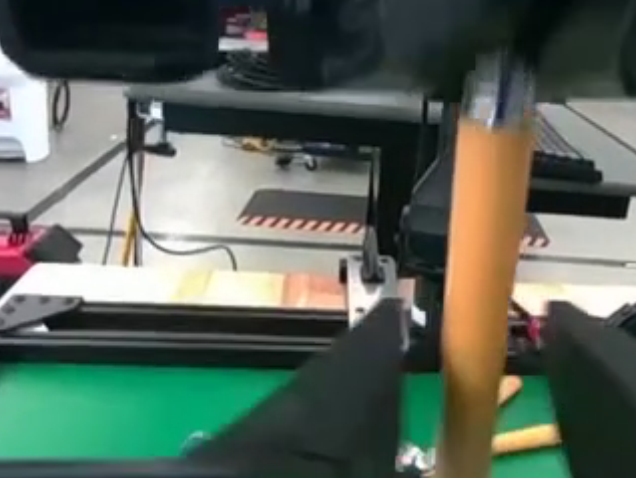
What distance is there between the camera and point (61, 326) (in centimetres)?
59.6

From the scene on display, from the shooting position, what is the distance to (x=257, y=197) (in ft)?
11.14

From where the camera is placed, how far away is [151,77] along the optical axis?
13.2cm

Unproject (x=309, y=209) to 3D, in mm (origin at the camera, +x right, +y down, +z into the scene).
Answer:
(-27, -147, 3270)

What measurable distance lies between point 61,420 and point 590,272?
8.375 ft

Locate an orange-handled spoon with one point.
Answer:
(470,328)

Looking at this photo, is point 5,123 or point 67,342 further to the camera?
point 5,123

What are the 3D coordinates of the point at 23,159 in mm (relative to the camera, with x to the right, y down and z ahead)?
(-1573, -436, 3770)

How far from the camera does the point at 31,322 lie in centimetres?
58.2

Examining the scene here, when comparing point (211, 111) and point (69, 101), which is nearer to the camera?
point (211, 111)

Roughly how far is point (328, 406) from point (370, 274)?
23.47 inches

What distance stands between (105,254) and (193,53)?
8.808 ft

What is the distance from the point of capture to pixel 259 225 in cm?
306.3

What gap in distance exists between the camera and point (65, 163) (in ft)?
12.35

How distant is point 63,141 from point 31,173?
21.26 inches

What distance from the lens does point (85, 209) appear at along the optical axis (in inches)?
125.64

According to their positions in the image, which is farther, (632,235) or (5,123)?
(5,123)

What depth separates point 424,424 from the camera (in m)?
0.49
